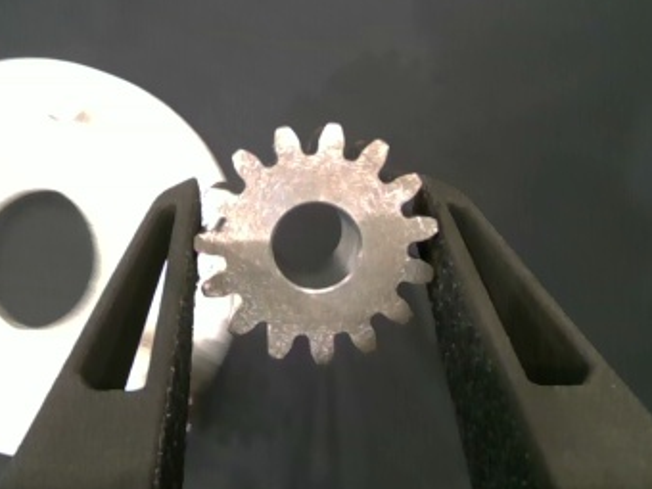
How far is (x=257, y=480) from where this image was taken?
21.4 cm

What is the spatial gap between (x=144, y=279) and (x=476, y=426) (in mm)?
53

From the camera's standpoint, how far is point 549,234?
0.213 metres

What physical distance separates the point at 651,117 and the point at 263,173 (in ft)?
0.525

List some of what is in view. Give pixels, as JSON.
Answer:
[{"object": "planetary gear", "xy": [311, 252]}]

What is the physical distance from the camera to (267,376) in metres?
0.213

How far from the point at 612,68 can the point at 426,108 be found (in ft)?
0.197

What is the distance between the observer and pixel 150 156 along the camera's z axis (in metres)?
0.205

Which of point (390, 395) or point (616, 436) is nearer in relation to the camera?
point (616, 436)

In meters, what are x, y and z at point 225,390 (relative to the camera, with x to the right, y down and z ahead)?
(-0.035, 0.050, 0.213)

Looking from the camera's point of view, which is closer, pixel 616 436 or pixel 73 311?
pixel 616 436

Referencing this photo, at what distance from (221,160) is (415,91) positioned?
6.9cm

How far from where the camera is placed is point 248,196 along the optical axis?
10.3cm

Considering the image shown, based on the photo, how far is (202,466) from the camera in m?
0.213

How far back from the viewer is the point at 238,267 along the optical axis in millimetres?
105

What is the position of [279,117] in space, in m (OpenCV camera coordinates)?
(-0.017, -0.043, 0.210)

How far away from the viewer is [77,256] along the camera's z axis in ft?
0.686

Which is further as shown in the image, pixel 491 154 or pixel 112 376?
pixel 491 154
